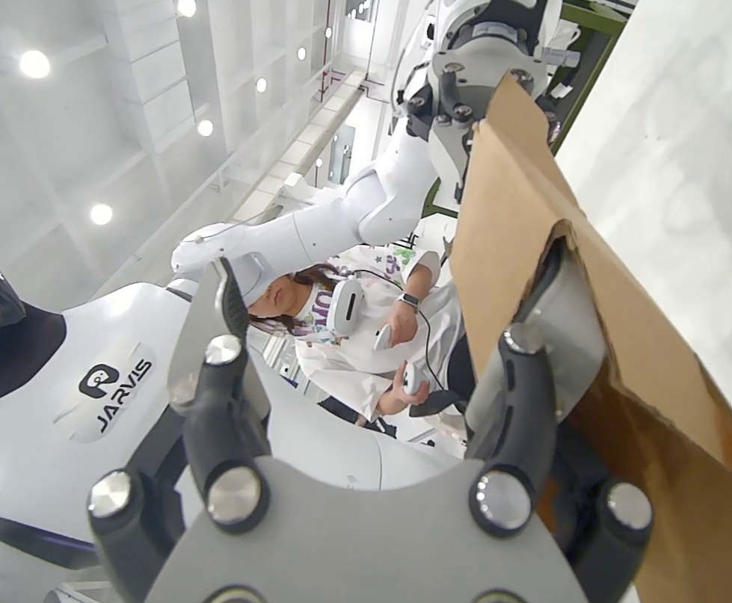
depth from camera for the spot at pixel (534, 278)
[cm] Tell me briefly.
It's 10 centimetres away.
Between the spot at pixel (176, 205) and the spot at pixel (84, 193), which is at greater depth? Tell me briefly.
The spot at pixel (176, 205) is further.
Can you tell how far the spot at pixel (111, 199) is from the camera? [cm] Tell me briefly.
I'd estimate 406 centimetres.
